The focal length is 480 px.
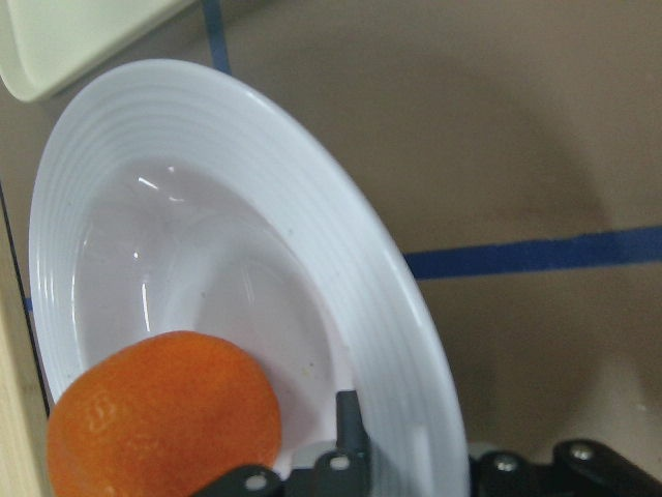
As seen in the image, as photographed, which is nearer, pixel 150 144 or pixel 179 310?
pixel 150 144

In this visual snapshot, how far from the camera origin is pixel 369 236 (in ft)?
0.36

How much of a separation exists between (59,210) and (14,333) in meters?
0.22

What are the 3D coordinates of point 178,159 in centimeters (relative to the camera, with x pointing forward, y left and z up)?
(15.1, 4.9, 2.8)

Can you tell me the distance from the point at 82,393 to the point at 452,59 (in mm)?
155

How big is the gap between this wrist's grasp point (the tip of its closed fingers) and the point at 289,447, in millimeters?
33

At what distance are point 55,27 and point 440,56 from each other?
23.1 cm

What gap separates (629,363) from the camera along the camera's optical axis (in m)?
0.14

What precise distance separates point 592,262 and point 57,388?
22.9 centimetres

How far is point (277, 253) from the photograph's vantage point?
0.524ft

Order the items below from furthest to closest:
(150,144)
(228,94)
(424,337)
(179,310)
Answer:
(179,310) > (150,144) > (228,94) > (424,337)

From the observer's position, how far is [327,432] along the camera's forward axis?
16.4 cm

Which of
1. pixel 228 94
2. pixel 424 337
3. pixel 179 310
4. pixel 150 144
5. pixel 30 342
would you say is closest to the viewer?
pixel 424 337

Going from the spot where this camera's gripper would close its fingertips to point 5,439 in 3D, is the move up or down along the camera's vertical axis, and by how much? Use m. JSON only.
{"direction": "down", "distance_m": 0.100}

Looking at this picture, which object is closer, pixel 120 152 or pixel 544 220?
pixel 544 220

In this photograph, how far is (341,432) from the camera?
0.13 meters

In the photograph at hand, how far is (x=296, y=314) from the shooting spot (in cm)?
16.3

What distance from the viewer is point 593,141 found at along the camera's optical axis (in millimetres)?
135

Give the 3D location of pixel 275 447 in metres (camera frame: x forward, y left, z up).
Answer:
(0.169, 0.020, -0.070)

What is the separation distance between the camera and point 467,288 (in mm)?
160

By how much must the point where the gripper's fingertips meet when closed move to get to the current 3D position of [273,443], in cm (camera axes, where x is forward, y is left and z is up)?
(0.8, 3.3, -1.1)

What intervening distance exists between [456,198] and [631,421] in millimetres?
84

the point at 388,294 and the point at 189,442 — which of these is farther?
the point at 189,442

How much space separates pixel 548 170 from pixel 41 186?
191 millimetres

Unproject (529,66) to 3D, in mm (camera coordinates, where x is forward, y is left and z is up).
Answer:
(141, -57, 53)

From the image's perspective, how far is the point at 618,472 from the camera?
9.8cm

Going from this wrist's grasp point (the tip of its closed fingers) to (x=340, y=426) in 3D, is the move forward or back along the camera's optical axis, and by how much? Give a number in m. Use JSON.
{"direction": "back", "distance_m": 0.026}
